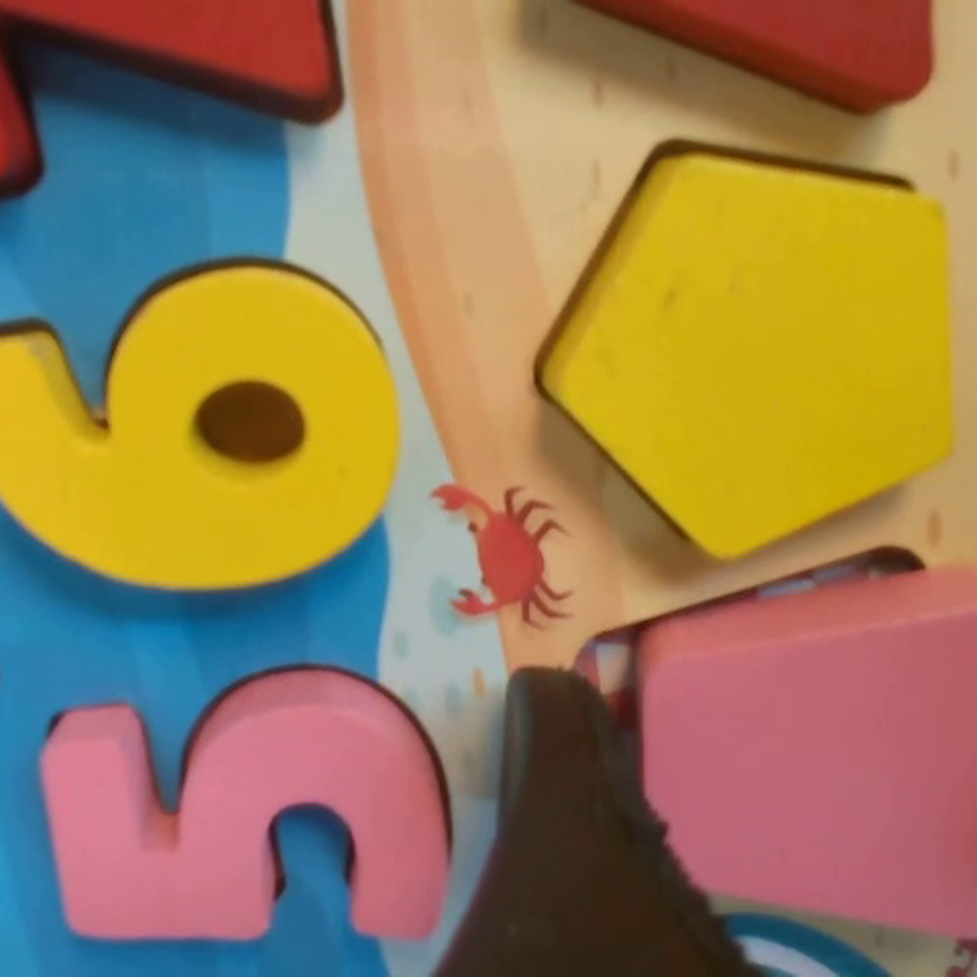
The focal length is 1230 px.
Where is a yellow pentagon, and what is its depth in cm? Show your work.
Position in the image: (758, 336)
Opposite edges: (596, 252), (949, 447)
Size in pixels = sqrt((949 - 596)**2 + (447 - 252)**2) = 403 px
Actual size ~ 3.5 cm
Depth = focal length * actual size / size in pixels = 1230 * 3.5 / 403 = 10.7 cm
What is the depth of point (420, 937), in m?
0.120
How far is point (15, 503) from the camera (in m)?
0.110
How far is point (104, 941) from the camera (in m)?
0.129
